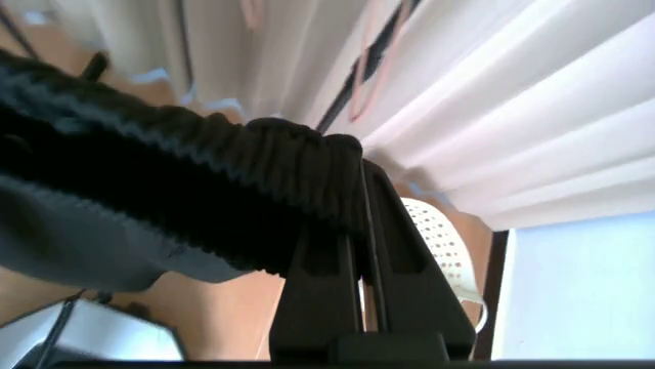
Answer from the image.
the surface at <483, 59> camera range:
69.4 cm
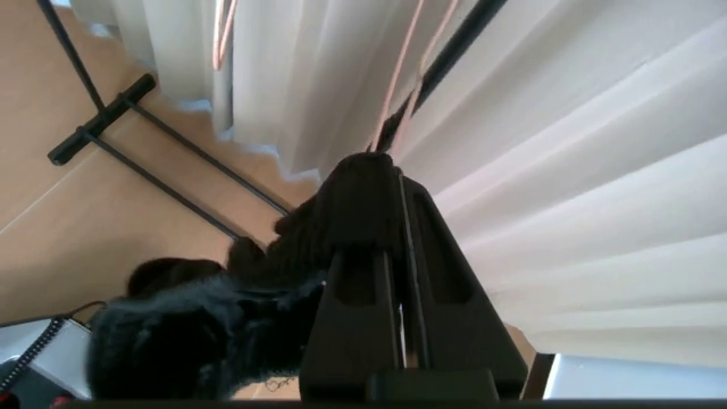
the surface at <73, 35> camera range:
126.0 cm
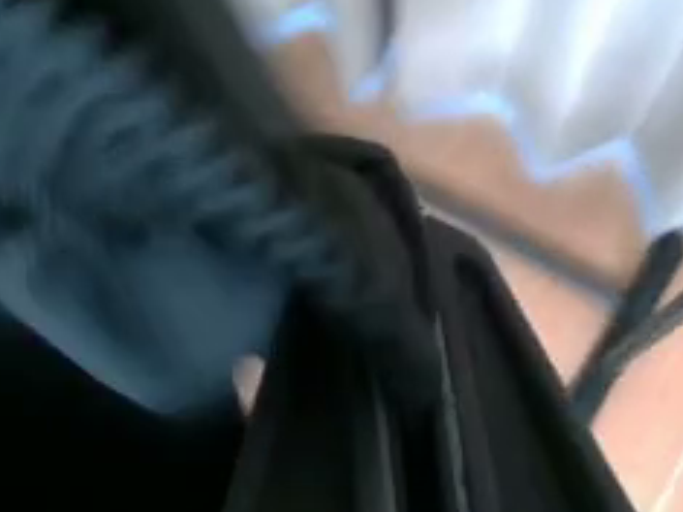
the surface at <579, 257> camera range:
124.8 cm
